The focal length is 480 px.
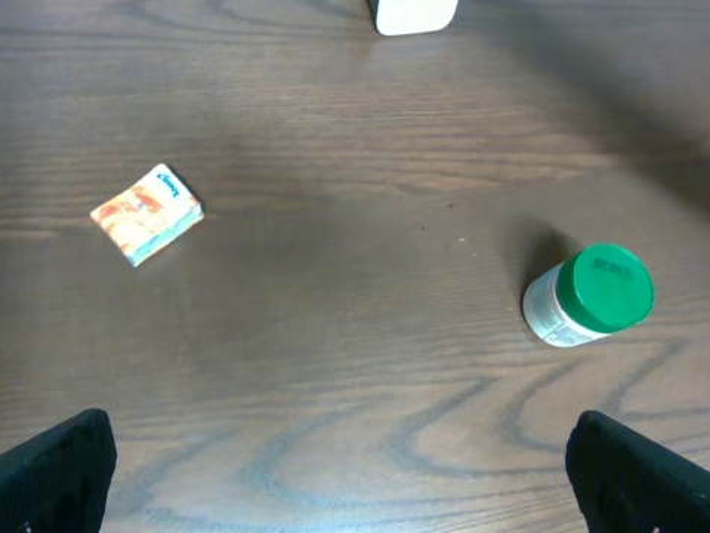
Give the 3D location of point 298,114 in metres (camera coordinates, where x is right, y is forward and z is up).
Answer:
(-0.057, 0.475, 0.150)

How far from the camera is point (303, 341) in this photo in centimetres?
40.2

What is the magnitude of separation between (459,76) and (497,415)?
1.149ft

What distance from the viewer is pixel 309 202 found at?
0.445 m

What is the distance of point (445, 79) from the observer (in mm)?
518

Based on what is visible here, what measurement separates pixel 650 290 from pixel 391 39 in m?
0.360

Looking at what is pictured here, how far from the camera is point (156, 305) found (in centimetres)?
39.2

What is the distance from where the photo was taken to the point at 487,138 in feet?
1.642

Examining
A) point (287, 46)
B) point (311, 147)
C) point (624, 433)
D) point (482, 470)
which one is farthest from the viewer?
point (287, 46)

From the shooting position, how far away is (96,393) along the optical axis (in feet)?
1.191

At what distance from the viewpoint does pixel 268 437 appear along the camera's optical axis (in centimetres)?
37.3

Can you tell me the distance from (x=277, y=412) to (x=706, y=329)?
1.342ft

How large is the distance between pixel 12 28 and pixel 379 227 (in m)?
0.412

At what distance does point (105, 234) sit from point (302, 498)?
27.1 cm

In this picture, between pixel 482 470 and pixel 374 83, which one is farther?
pixel 374 83

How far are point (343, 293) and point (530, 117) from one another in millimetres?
286

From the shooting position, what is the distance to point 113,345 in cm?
37.6

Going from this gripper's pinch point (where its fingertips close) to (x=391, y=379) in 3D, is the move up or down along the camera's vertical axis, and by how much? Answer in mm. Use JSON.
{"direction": "down", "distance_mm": 61}

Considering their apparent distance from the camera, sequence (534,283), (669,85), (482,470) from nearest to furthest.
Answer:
(482,470) < (534,283) < (669,85)

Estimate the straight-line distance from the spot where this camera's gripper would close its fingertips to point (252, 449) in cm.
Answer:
30.3

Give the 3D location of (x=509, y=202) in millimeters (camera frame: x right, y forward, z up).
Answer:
(152, 479, 63)

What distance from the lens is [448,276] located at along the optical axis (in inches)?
17.41

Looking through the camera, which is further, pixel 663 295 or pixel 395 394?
pixel 663 295

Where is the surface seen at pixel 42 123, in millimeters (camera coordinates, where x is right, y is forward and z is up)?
(-289, 430, 132)

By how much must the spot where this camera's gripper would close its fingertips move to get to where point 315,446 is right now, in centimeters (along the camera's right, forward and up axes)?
(-2.7, 28.1, -10.7)

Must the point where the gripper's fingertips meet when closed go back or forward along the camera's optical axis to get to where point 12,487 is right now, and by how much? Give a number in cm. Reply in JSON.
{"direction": "back", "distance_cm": 2.7}
